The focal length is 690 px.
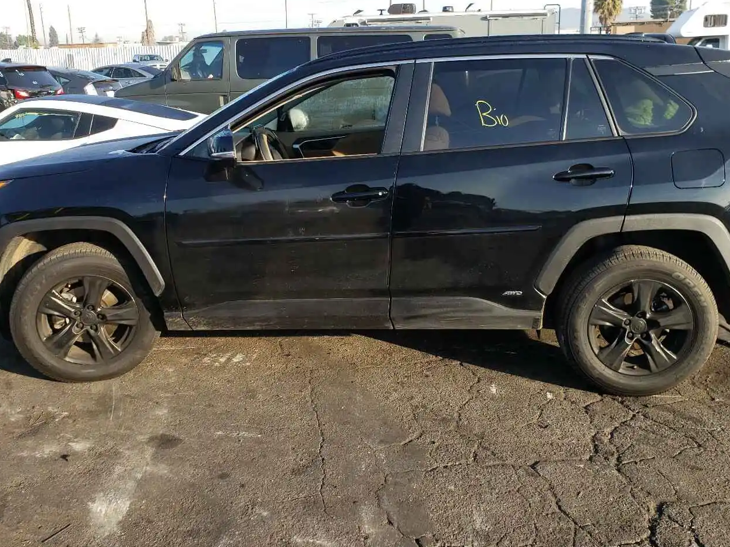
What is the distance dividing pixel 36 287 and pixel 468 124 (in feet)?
8.22

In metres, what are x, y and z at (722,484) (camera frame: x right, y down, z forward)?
(1.53, 0.91, 2.95)

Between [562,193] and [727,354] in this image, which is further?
[727,354]

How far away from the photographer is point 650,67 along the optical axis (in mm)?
3558

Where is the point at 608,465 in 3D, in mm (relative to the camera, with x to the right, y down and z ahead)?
(1102, 869, 3132)

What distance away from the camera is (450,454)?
10.7 feet

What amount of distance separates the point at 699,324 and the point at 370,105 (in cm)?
234

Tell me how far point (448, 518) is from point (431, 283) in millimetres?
1271

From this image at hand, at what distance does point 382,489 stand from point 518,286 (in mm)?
1292

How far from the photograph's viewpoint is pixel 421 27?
1087 centimetres

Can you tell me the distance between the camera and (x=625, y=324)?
3.61 meters

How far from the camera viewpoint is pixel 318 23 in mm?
39034

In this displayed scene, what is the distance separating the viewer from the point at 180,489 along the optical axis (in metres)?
3.09

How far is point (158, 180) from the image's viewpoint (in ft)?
12.2

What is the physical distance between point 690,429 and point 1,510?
10.4 ft

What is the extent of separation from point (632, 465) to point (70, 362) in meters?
3.04

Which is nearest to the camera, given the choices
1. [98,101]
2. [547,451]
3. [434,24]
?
[547,451]

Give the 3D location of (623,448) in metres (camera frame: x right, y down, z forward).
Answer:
(1.22, 0.83, 3.26)

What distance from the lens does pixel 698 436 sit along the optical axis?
3.33 m

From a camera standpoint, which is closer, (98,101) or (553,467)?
(553,467)

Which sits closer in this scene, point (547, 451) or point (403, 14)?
point (547, 451)

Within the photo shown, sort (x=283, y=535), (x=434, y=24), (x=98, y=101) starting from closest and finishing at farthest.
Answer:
(x=283, y=535) → (x=98, y=101) → (x=434, y=24)

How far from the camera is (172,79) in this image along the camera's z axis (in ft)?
36.0
